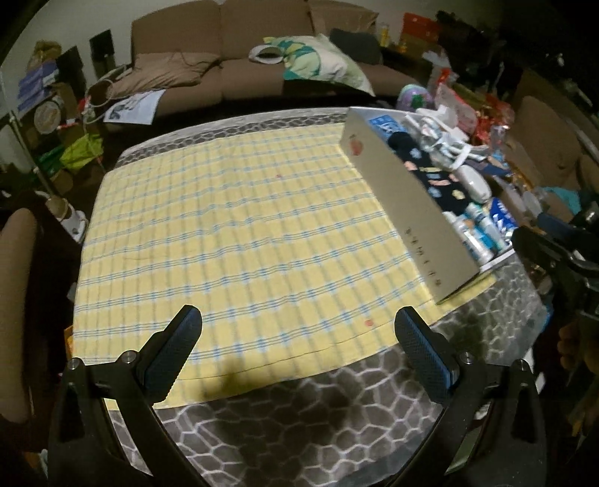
Prompt: depth check: the surface at (312, 359) beyond the surface at (205, 204)? (Y/N)
Response: N

Prompt: the depth at the surface at (449, 211)? Roughly is fine.
Response: Roughly 29cm.

Prompt: Distance of the surface at (368, 81) from the lens? Roughly is fine.
Response: Around 94cm.

Prompt: Is the surface at (218, 353) or is the surface at (434, 338) the farther one from the camera?
Response: Looks like the surface at (218, 353).

